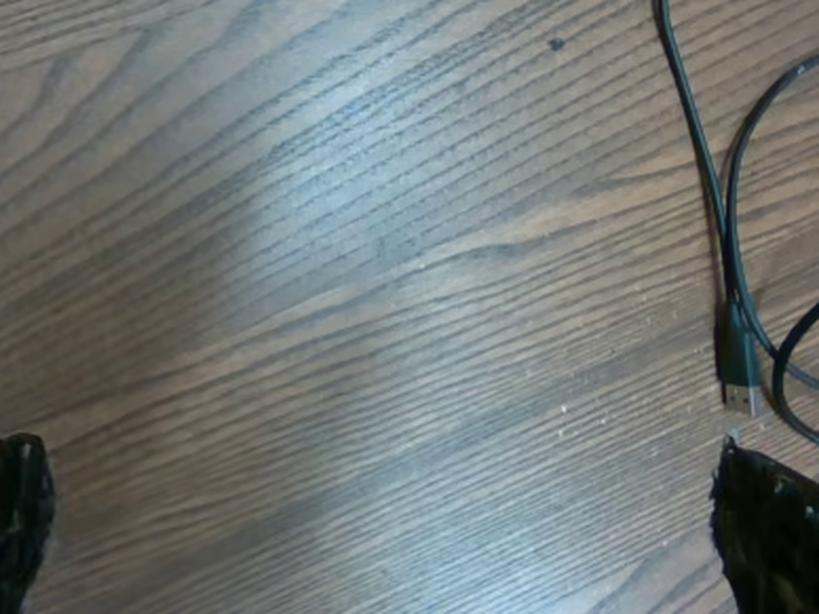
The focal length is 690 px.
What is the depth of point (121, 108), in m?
0.257
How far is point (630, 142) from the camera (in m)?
0.296
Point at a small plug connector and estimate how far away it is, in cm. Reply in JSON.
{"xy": [735, 347], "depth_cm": 30.0}
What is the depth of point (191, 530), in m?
0.266
